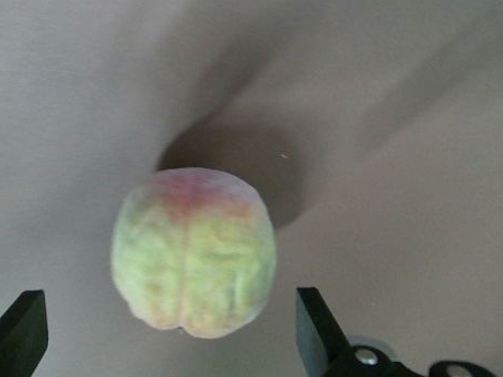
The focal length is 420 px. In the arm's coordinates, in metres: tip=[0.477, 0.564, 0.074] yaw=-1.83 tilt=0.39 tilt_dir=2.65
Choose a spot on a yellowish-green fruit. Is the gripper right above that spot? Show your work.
Yellowish-green fruit: at (194, 250)
Going straight down, the gripper lands at: (171, 296)
Error right in the image ≈ 0.008 m
Error up in the image ≈ 0.018 m
Image right, in the arm's axes = (cos(yaw), sin(yaw)) = (cos(-1.83), sin(-1.83)) = (-0.256, -0.967)
Image up, in the arm's axes = (-sin(yaw), cos(yaw)) = (0.967, -0.256)
Move = error right × image right + error up × image up = 0.008 × (-0.256, -0.967) + 0.018 × (0.967, -0.256) = (0.015, -0.012) m
Goal = tip + move = (0.477, 0.564) + (0.015, -0.012) = (0.492, 0.552) m
Length of the move = √(0.015² + (-0.012)²) = 0.019 m
Lined up (within 0.02 m)? 0.019 < 0.02, so yes
